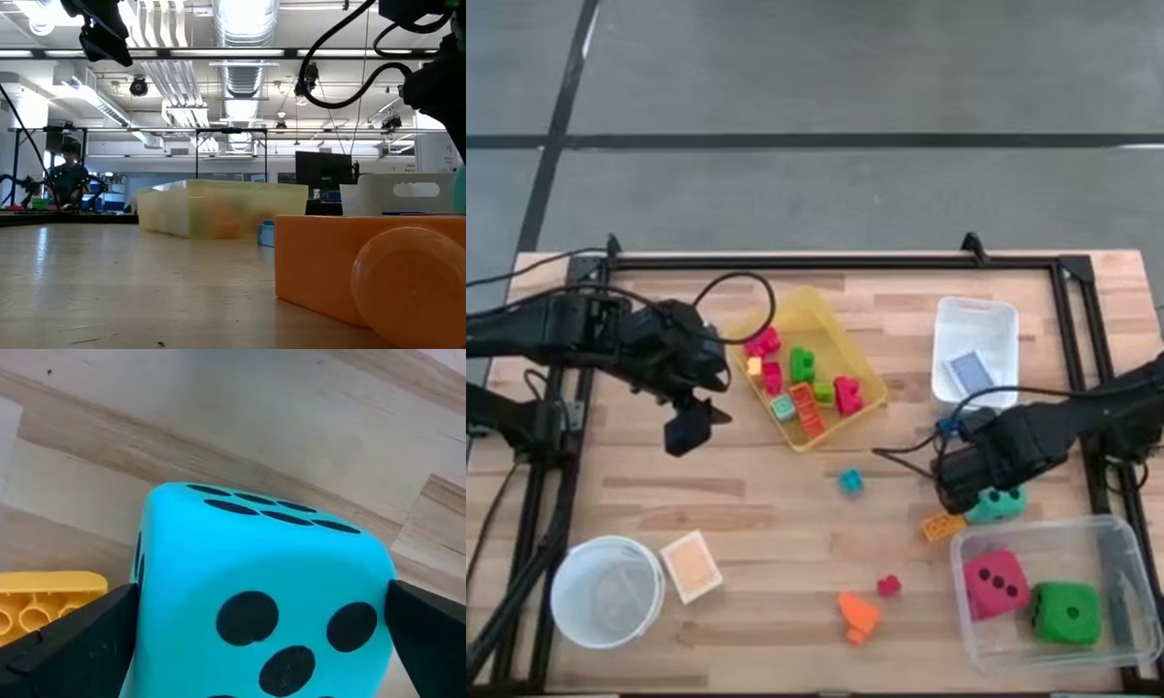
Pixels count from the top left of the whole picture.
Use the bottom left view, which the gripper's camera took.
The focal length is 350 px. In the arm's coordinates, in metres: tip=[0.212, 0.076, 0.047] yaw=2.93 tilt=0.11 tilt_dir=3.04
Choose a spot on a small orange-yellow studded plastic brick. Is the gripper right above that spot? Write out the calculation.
Small orange-yellow studded plastic brick: at (25, 606)
Where the gripper would land: (271, 602)
Gap right in the picture ≈ -0.092 m
Gap up in the picture ≈ -0.017 m
Picture right, in the arm's axes = (cos(yaw), sin(yaw)) = (cos(2.93), sin(2.93)) = (-0.978, 0.210)
Picture up, in the arm's axes = (-sin(yaw), cos(yaw)) = (-0.210, -0.978)
Move = gap right × picture right + gap up × picture up = -0.092 × (-0.978, 0.210) + (-0.017) × (-0.210, -0.978) = (0.094, -0.003) m
New position = tip + move = (0.212, 0.076) + (0.094, -0.003) = (0.306, 0.073) m
Distance to move = √(0.094² + (-0.003)²) = 0.094 m
Lined up (within 0.02 m)? 0.094 ≥ 0.02, so no
